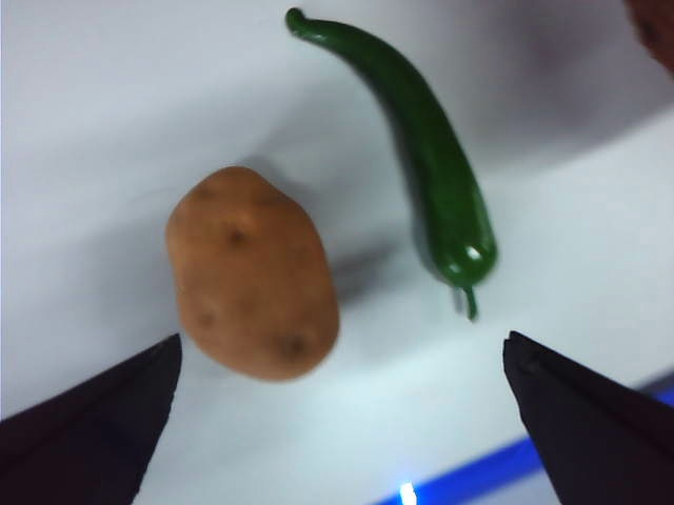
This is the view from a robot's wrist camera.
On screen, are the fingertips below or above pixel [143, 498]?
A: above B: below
A: above
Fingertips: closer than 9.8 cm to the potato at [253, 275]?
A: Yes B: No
A: Yes
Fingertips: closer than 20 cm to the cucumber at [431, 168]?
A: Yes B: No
A: Yes
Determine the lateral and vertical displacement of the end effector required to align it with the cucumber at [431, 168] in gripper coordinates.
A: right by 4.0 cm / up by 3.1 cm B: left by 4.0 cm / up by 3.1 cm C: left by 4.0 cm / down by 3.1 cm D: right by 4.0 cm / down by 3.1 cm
A: right by 4.0 cm / up by 3.1 cm
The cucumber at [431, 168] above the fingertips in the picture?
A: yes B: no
A: yes
